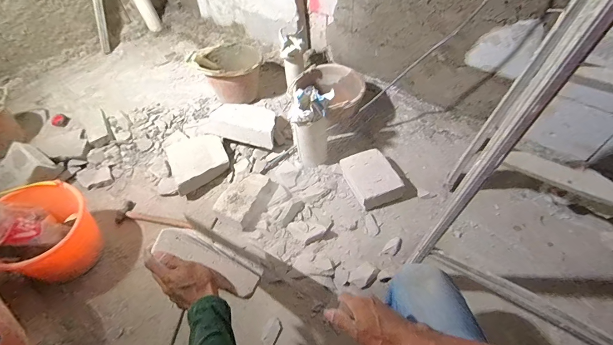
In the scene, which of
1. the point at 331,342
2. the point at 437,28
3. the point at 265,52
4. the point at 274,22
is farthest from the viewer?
the point at 265,52

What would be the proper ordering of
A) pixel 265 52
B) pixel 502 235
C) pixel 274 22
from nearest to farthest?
pixel 502 235 → pixel 274 22 → pixel 265 52

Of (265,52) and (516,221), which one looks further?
(265,52)

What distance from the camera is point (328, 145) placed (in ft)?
4.089

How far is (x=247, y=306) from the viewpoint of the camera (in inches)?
35.15

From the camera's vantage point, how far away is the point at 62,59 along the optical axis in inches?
67.22

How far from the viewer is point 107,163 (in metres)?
1.264

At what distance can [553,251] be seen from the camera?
0.941 meters

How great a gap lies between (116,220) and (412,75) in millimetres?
1276

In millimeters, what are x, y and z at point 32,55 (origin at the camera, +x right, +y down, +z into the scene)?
(-1425, -609, 1606)

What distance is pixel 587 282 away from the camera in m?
0.881

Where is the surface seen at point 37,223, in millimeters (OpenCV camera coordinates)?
(-768, 146, 884)

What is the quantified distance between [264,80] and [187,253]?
1.202 metres

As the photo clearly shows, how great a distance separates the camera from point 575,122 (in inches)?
41.14

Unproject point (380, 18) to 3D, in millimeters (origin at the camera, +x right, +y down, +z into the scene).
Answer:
(297, -616, 1239)

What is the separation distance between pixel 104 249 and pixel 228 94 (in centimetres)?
75.7

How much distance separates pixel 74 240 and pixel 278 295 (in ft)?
2.251

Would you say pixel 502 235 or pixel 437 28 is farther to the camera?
pixel 437 28

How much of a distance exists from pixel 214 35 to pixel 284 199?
1.262m

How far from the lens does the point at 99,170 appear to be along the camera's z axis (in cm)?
124.2

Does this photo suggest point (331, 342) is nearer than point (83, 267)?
Yes

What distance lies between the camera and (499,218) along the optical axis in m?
1.021

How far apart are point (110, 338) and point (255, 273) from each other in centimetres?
61.6
